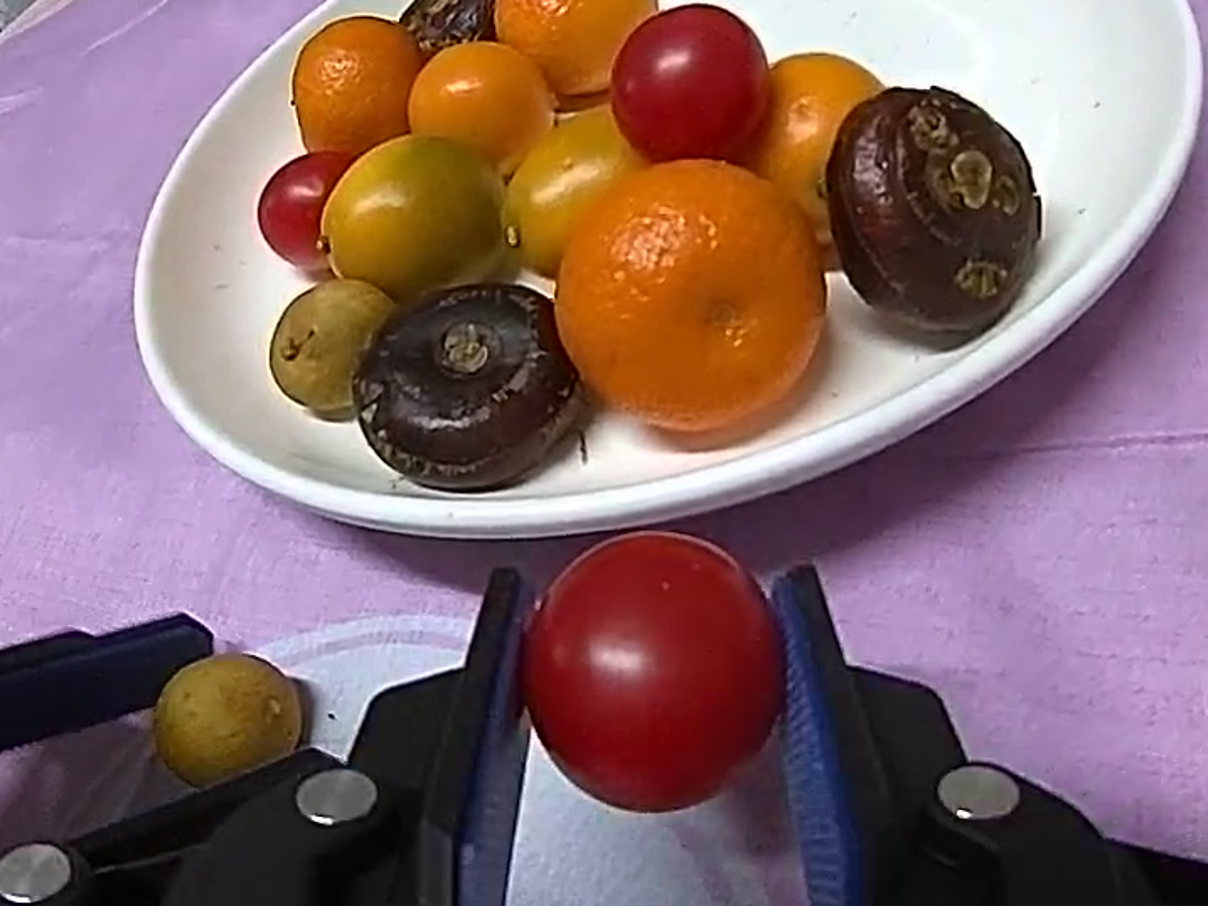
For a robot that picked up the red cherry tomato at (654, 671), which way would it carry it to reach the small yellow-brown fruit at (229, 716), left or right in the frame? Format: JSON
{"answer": "left"}
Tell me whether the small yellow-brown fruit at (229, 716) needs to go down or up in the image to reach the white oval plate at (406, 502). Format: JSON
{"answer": "up"}
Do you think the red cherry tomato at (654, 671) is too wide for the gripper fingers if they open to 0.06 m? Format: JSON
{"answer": false}
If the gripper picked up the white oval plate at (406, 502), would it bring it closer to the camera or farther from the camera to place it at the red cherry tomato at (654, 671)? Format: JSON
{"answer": "closer"}
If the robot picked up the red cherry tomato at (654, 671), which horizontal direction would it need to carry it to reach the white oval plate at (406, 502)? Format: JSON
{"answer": "left"}
